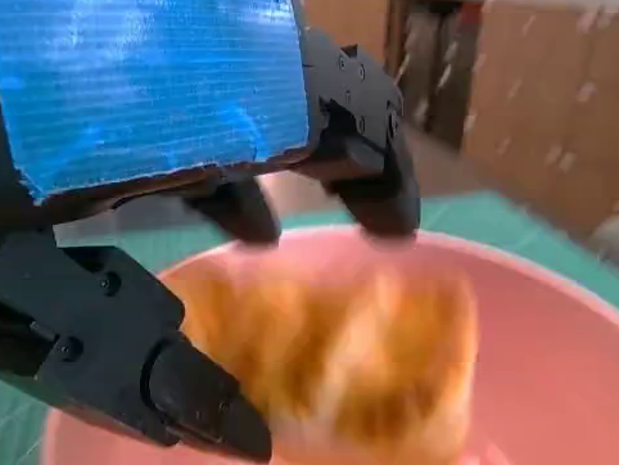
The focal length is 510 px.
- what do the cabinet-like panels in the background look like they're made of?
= wood
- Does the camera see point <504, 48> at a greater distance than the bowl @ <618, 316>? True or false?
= True
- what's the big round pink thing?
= a bowl or plate
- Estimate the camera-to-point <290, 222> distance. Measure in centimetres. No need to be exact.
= 46
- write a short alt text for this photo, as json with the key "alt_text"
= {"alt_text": "black robot fingers reaching over a blurry golden-brown item in a round pink dish on a green surface"}
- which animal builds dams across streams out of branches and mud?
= a beaver
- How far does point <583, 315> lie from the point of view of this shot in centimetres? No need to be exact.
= 21
